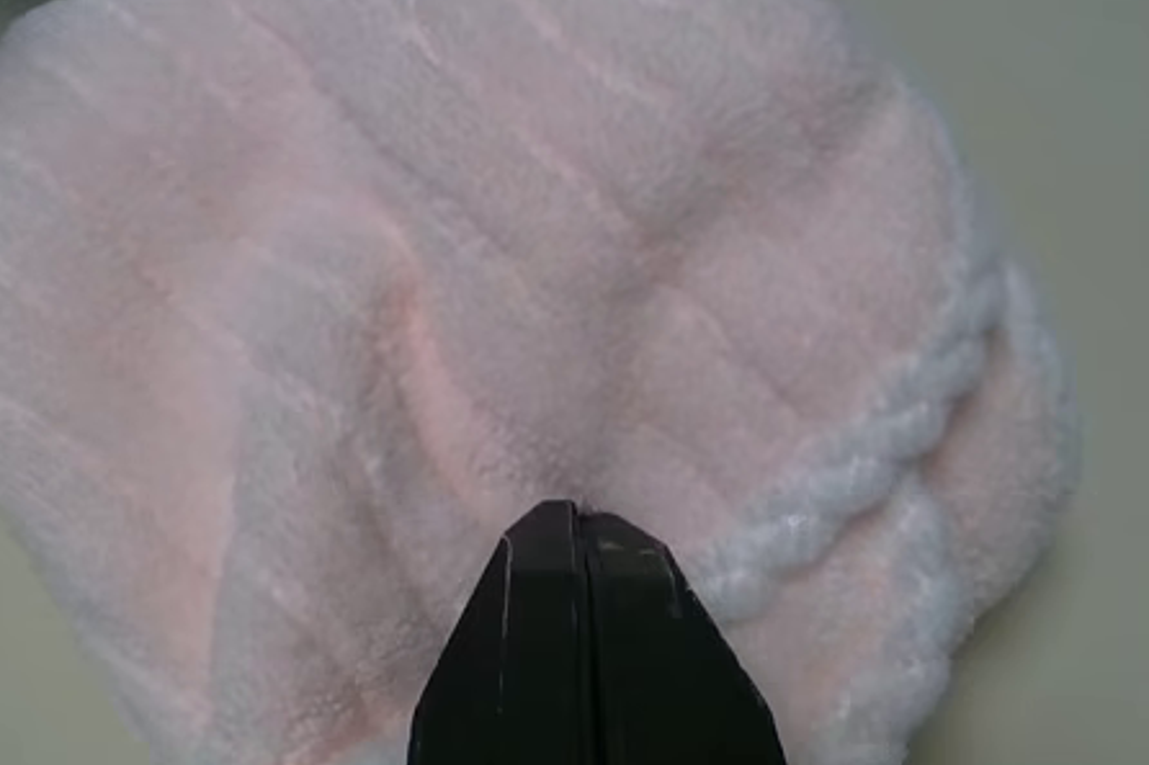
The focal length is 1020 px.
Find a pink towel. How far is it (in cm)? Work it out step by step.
Location: (431, 194)
Opposite edges: (91, 648), (932, 113)
Size in the image = √((932 - 91)² + (648 - 113)²) = 997 px
True size ≈ 12.7 cm
Distance from the camera = focal length × true size / size in the image = 1020 × 12.7 / 997 = 13.0 cm
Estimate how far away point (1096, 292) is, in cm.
18.6
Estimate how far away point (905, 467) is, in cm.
12.2
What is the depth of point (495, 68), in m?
0.135
